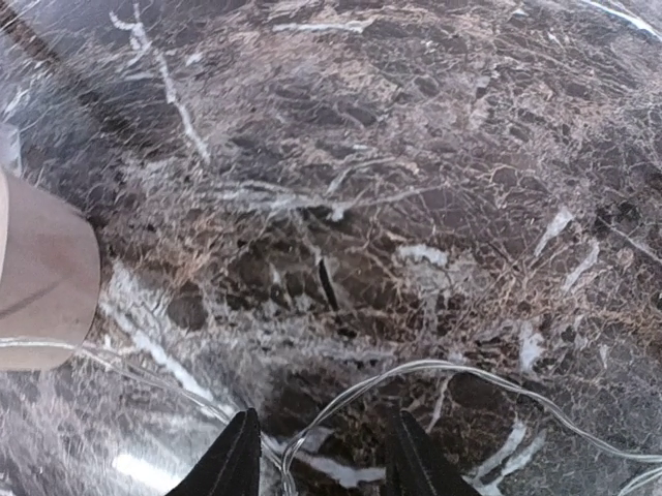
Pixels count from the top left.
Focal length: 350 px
camera range to the surface at (40, 415)	11 cm.
camera range to the surface at (137, 305)	12 cm.
camera range to the surface at (61, 340)	11 cm.
camera range to the surface at (277, 410)	10 cm.
camera range to the surface at (281, 113)	13 cm.
